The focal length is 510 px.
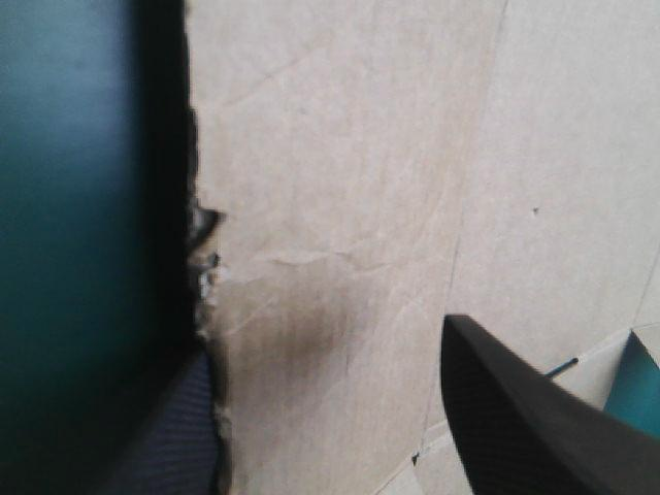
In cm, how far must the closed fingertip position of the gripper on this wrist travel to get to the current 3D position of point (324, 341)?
1.1

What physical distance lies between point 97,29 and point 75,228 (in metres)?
0.032

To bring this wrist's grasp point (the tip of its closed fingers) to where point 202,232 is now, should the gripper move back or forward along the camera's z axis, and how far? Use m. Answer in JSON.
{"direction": "back", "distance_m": 0.026}

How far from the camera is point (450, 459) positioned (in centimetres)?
22.8

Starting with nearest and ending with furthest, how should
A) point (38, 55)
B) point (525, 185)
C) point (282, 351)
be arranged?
1. point (38, 55)
2. point (282, 351)
3. point (525, 185)

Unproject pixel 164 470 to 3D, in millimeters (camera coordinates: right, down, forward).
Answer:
(-26, 39, 82)

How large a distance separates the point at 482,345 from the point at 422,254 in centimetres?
5.4

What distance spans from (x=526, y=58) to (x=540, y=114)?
0.024 metres

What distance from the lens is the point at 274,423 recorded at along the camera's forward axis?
5.02 inches

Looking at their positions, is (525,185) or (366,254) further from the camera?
(525,185)

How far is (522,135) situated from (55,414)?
0.485 ft

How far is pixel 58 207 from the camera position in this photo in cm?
8.3

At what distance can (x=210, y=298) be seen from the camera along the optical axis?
100mm

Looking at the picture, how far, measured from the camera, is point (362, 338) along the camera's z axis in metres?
0.143

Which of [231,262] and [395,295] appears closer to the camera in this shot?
[231,262]

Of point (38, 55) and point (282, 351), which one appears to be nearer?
point (38, 55)

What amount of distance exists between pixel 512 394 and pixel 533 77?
109 mm

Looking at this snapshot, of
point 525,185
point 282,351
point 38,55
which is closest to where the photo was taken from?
point 38,55

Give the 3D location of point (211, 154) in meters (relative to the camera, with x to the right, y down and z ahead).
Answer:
(-0.020, -0.012, 0.089)

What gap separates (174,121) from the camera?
90 mm

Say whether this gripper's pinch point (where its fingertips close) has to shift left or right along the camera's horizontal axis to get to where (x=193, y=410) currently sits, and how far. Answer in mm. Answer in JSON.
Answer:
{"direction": "left", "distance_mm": 27}

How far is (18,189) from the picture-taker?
7.9cm

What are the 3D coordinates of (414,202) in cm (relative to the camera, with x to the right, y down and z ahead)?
(2.4, -0.5, 13.8)

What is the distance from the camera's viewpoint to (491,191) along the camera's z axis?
0.545ft

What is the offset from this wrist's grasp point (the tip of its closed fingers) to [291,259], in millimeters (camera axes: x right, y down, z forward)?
(-9, -23, -9)

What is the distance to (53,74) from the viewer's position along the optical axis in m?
0.076
